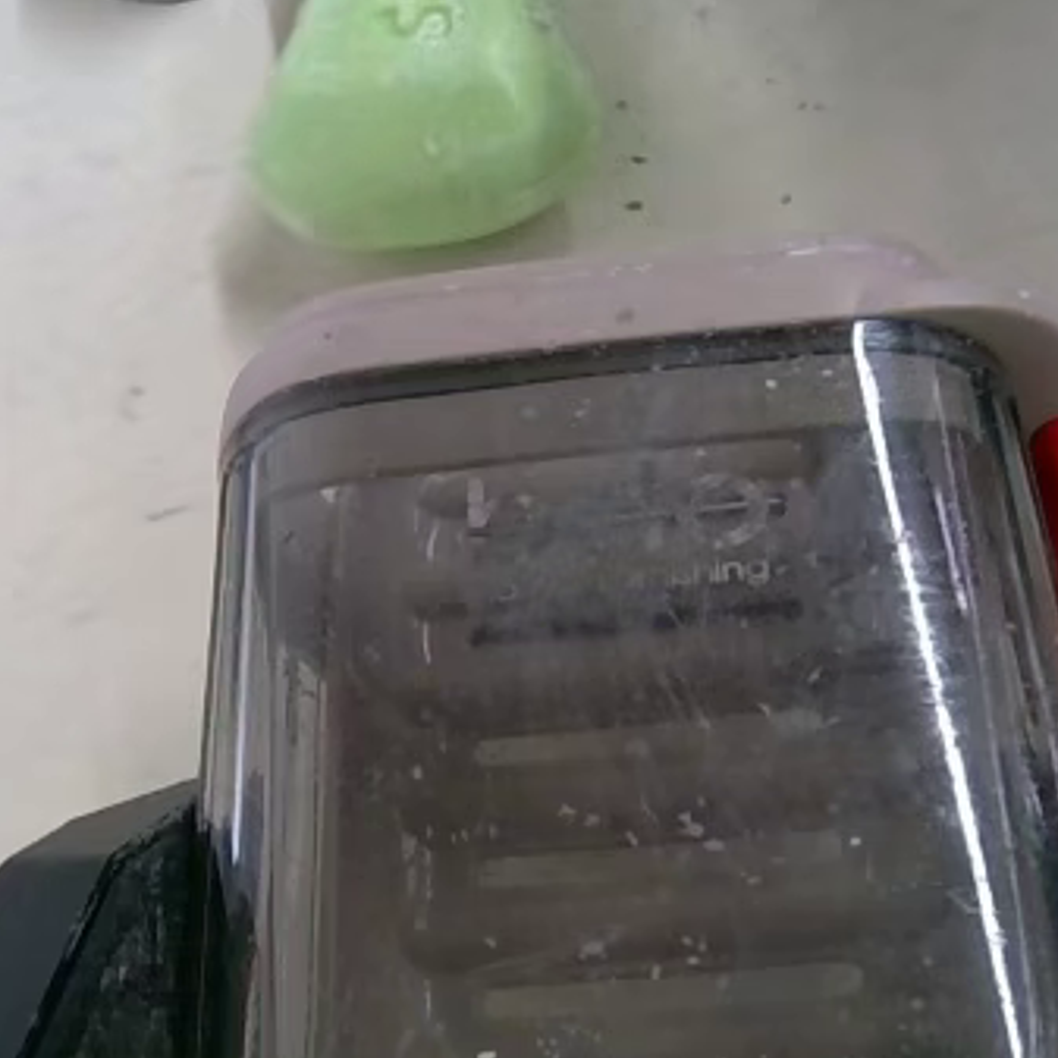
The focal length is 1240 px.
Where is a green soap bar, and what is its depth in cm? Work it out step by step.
Location: (434, 111)
Edges: (271, 87), (591, 87)
Size in pixels = 591 - 271 = 320 px
Real size ~ 4.7 cm
Distance from the camera = focal length * real size / size in pixels = 1240 * 4.7 / 320 = 18.2 cm
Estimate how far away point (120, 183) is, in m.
0.20
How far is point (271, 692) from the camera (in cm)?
8.9
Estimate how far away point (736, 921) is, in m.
0.08
